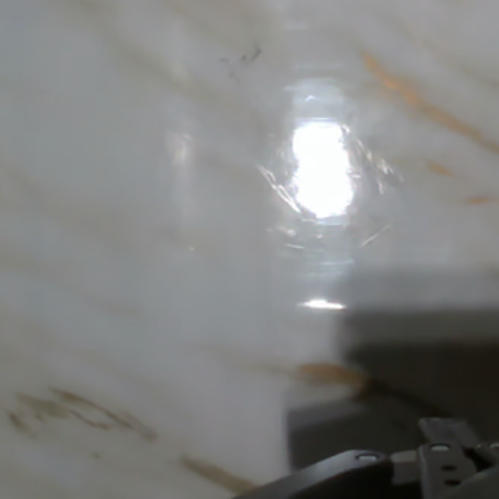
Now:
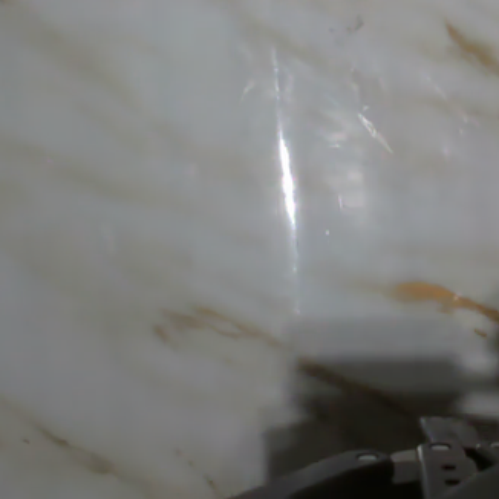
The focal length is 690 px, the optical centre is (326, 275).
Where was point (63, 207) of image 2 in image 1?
out of view
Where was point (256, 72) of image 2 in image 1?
[135, 111]
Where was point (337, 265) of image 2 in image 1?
[232, 341]
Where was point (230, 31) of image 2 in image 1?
[103, 61]
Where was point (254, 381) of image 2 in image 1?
[134, 476]
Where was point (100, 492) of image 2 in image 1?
out of view
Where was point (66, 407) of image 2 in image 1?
out of view
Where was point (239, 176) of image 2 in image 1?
[115, 234]
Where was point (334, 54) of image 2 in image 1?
[228, 89]
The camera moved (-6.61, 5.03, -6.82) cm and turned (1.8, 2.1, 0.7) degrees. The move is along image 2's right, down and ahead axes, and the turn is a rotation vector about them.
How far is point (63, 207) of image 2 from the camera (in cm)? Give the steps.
In image 1: out of view, so can't triangulate
Depth ≈ 40.8 cm
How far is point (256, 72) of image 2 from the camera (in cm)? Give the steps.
In image 1: (135, 111)
Lens distortion: small
With the camera's turn undone = (135, 111) rotated by (-1.8, -2.1, -0.7) degrees = (107, 135)
Shift in x = 107 − 256 = -149 px
Pixels from centre = 107 − 326 = -219 px
Depth = (focal length × move right − pixels from centre × move ahead) ÷ shift = (690 × (-6.61) − (-219) × (-6.82)) ÷ (-149) = (-4560.9 − 1493.58) ÷ (-149) = -6054.48 ÷ (-149) = 40.6 cm
